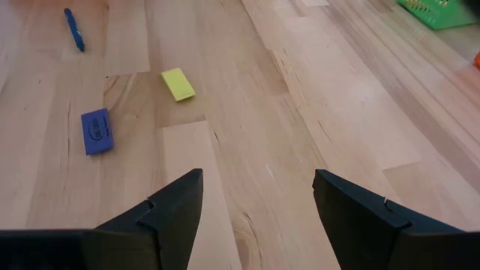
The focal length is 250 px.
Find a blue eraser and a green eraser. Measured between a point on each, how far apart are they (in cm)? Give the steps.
Blue eraser: at (95, 124), depth ≈ 21.1 cm
Green eraser: at (174, 77), depth ≈ 25.3 cm
Difference across the image ≈ 7.7 cm
Depth difference = 25.3 − 21.1 = 4.2 cm
Total distance = √(difference across the image² + depth difference²) = √(7.7² + 4.2²) = 8.8 cm
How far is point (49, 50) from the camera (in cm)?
27.0
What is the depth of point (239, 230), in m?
0.18
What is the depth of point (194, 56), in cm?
28.0
